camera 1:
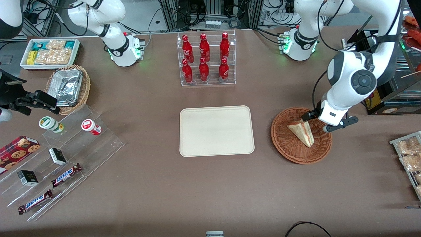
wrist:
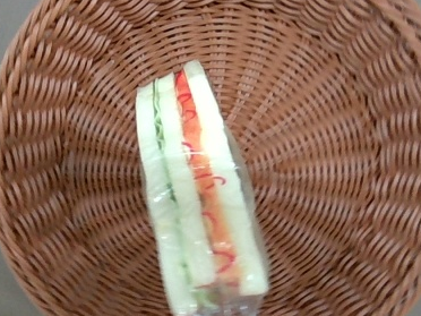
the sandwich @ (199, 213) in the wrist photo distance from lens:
21.7 centimeters
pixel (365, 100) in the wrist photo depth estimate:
30.2 centimeters
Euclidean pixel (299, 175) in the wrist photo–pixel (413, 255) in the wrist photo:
8.7 centimeters
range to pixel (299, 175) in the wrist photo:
30.6 centimeters
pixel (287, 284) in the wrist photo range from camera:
32.0 centimeters
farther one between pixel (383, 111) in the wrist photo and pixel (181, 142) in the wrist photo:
pixel (383, 111) in the wrist photo
